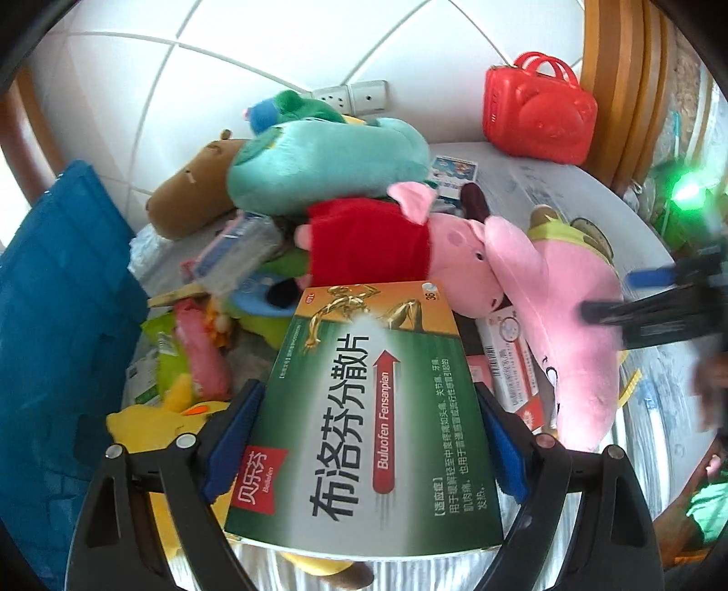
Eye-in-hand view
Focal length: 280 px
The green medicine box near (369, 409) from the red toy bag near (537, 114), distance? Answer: Approximately 27.8 inches.
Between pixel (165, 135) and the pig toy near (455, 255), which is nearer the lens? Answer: The pig toy near (455, 255).
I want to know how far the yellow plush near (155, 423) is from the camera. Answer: Approximately 7.5 inches.
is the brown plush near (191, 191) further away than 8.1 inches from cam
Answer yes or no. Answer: Yes.
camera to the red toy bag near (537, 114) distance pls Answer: Approximately 16.9 inches.
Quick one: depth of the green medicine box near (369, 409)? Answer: Approximately 3.7 inches.
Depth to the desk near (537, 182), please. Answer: Approximately 19.4 inches.
